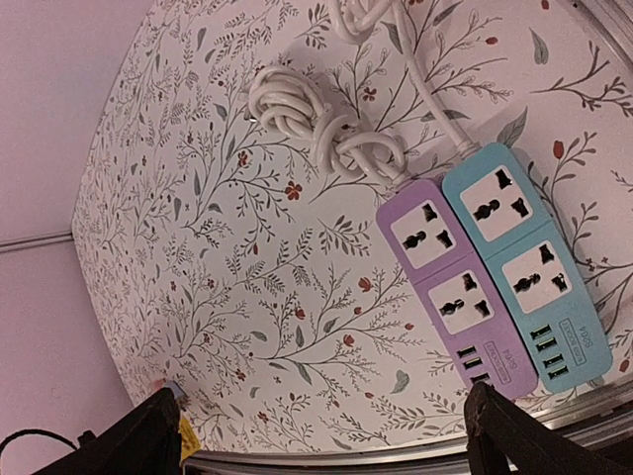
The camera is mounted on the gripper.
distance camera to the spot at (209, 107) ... 0.36 meters
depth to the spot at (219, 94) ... 0.35 meters
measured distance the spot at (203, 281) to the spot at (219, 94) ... 0.23 meters
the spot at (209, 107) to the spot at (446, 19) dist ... 0.27 meters
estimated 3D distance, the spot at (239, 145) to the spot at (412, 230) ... 0.21 meters
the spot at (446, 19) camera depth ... 0.19 meters
